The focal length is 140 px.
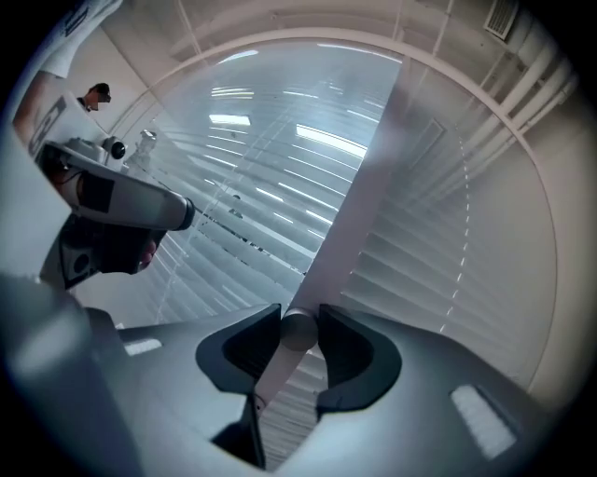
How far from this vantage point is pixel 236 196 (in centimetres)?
17.5

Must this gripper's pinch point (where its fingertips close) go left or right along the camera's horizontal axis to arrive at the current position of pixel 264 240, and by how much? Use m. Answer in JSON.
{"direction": "left", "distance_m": 0.032}

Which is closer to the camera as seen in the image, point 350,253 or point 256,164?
point 350,253

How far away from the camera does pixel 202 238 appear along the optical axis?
0.543 feet

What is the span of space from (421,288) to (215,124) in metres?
0.442

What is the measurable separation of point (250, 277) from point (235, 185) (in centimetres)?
12.4

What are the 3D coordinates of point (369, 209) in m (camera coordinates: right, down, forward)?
(0.061, -0.022, 0.114)

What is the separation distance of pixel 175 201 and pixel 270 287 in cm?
11.6

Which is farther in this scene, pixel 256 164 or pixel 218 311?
pixel 256 164

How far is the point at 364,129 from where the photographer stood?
0.181 m

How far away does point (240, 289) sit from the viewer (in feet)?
0.477

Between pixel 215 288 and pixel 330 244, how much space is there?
143 mm

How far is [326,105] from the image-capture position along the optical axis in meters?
0.204

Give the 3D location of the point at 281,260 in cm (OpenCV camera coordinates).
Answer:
(-1.9, 2.8, 15.0)

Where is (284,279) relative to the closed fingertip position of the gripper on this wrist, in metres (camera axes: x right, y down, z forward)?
(-0.008, -0.006, 0.037)

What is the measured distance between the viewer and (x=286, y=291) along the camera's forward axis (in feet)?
0.460

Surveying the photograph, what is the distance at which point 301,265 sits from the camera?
0.145 metres

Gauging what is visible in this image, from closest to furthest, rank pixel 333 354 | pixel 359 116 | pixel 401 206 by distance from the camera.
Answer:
1. pixel 333 354
2. pixel 401 206
3. pixel 359 116

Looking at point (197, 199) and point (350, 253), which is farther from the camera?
point (197, 199)

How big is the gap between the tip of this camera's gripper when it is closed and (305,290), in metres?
0.015

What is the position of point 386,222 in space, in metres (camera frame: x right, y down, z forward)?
(0.096, -0.014, 0.140)

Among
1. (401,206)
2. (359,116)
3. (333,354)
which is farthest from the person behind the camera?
(359,116)

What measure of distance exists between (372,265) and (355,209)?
63 millimetres

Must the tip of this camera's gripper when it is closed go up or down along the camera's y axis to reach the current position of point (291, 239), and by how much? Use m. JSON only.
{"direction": "up", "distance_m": 0.047}

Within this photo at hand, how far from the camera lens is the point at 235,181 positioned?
181 millimetres

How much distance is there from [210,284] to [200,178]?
0.166m

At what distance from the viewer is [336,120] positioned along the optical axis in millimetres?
192
